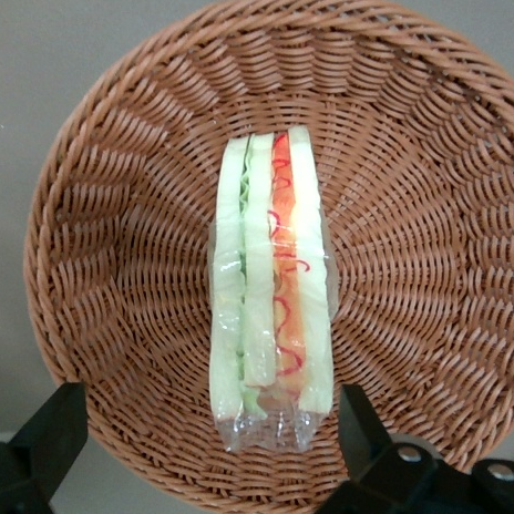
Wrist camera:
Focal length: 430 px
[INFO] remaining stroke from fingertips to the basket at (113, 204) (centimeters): 10.7
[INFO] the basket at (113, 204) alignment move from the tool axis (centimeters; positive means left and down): (6.8, -6.5)
